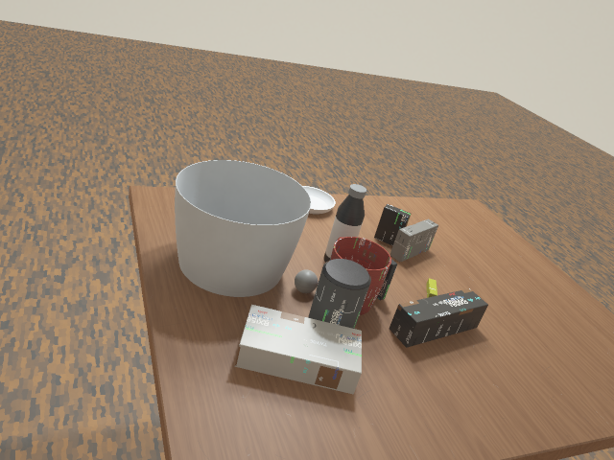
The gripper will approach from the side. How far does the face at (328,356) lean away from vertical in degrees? 90°
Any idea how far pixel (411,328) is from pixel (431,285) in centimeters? 18.1 centimeters
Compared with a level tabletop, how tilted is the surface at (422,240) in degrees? 90°
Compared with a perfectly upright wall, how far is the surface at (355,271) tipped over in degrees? 90°
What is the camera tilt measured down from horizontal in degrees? 29°
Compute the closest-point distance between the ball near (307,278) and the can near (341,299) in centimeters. 3.7 centimeters
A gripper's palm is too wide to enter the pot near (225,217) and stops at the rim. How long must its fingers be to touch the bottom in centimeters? 14.4 centimeters
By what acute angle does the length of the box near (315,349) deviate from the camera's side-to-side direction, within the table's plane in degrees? 5°
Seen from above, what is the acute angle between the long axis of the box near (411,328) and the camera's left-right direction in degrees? 31°
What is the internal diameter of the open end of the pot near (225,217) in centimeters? 21.5 centimeters
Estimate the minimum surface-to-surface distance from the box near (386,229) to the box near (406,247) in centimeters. 1.1 centimeters
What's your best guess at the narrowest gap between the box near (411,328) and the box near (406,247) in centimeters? 15.7 centimeters
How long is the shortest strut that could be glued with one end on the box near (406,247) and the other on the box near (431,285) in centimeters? 7.4 centimeters
